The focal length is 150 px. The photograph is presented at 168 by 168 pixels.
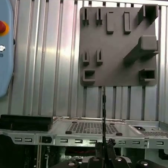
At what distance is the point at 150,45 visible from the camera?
25.2cm

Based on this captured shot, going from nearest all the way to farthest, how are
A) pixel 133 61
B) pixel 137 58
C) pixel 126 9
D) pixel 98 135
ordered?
pixel 98 135
pixel 137 58
pixel 133 61
pixel 126 9

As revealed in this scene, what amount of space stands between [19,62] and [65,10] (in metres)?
0.188

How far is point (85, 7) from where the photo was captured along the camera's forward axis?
1.326 feet

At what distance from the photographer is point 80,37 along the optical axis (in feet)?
1.319

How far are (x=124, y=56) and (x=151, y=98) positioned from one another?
0.441ft

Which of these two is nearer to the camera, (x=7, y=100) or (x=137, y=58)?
(x=137, y=58)

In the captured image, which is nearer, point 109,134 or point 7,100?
point 109,134

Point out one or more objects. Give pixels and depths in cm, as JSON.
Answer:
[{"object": "grey plate", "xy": [117, 44], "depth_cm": 39.5}]

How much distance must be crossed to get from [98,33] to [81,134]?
275 millimetres

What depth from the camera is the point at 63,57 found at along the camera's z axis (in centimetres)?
40.5

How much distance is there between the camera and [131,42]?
1.291ft

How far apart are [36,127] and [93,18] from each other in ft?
1.020

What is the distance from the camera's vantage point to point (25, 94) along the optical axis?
40.2 centimetres

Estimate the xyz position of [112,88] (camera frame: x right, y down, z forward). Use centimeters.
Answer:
(7.6, 1.2, 39.4)

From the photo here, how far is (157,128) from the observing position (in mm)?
363

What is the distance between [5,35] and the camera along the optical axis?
380mm

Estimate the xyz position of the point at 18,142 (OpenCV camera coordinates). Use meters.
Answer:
(-0.097, 0.088, 0.225)
